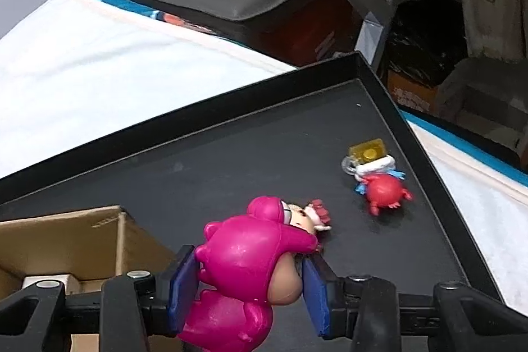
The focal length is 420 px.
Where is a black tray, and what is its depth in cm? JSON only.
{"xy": [181, 169], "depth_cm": 35.7}
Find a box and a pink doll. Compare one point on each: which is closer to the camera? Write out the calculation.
Box: at (94, 246), depth ≈ 26.3 cm
Pink doll: at (246, 256), depth ≈ 11.9 cm
Comparison: 11.9 < 26.3
Answer: pink doll
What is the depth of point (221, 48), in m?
0.448
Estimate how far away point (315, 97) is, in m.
0.371
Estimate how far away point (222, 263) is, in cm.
12.0
